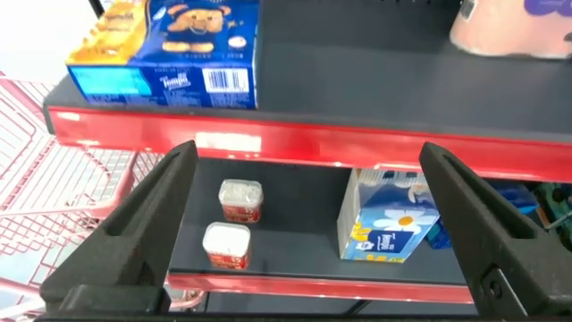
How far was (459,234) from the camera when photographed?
0.322 ft

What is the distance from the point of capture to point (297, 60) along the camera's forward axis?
345 mm

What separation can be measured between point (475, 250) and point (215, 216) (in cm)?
64.3

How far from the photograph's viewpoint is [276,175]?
76.0 cm

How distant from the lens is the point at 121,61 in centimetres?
23.6

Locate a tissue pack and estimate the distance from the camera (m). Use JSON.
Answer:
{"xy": [389, 224], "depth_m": 0.505}

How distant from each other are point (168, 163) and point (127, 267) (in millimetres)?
47

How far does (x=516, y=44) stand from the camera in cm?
36.4

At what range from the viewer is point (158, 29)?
0.880ft

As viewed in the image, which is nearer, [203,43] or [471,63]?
[203,43]

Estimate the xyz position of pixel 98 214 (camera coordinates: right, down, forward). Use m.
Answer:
(-0.303, 0.088, 0.467)

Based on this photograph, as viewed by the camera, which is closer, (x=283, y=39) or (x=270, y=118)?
(x=270, y=118)

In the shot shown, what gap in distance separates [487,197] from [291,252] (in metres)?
0.569

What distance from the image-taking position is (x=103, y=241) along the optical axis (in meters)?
0.074

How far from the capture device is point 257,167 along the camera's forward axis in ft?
2.544

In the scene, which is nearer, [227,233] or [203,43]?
[203,43]

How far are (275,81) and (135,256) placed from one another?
26.4 centimetres

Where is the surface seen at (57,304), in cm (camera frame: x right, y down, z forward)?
(-4.9, 3.1, 6.2)
